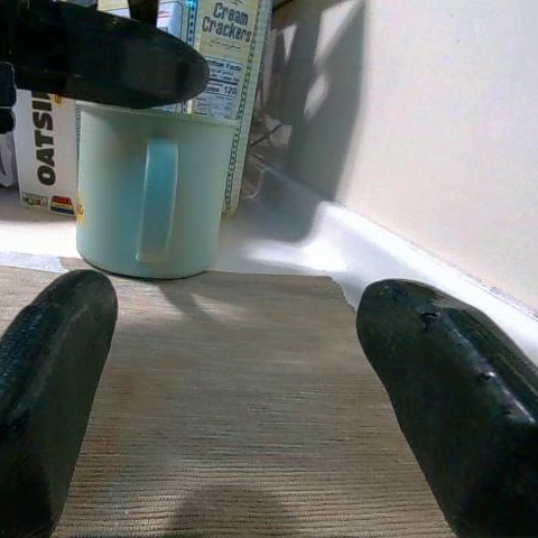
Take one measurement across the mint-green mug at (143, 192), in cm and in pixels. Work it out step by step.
Real size ≈ 7.1 cm
Edge pixels: (79, 186), (222, 201)
Apparent size = √((222 - 79)² + (201 - 186)²) = 144 px
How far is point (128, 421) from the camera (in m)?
0.12
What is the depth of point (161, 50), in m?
0.15
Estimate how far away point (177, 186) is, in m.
0.20
